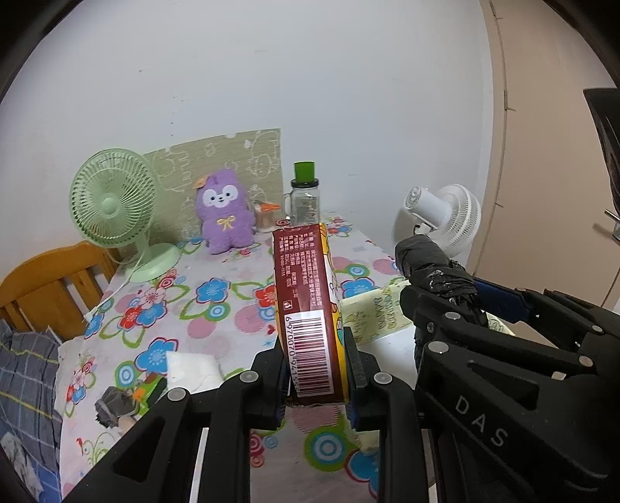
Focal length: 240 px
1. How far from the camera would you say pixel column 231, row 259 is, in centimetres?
53.8 centimetres
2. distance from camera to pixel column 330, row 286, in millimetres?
90 millimetres
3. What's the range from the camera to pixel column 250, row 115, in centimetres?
53.5 centimetres
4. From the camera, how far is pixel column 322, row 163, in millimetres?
683 millimetres
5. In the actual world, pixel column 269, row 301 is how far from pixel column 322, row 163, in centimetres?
48.4 centimetres
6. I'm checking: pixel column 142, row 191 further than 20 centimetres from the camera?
yes
